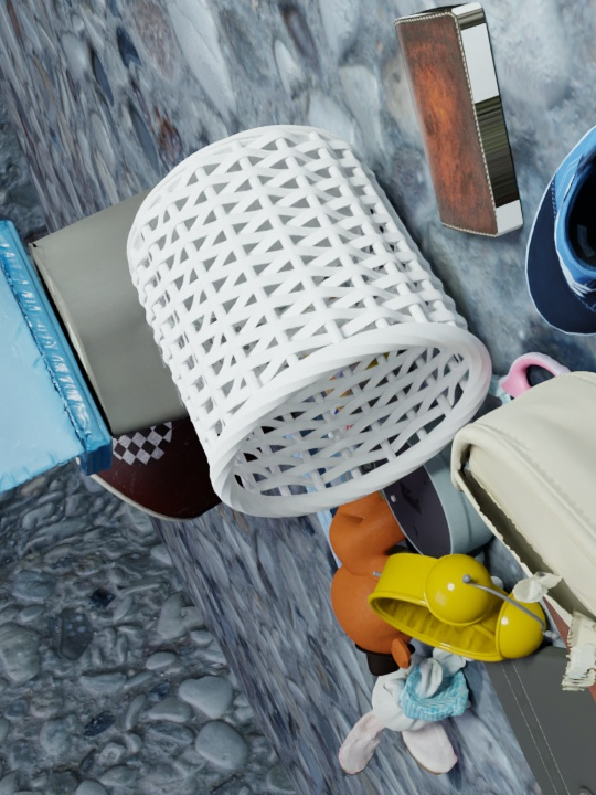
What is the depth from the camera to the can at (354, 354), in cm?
81.8
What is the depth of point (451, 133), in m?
0.560
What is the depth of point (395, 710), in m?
0.972
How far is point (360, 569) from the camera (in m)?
0.884
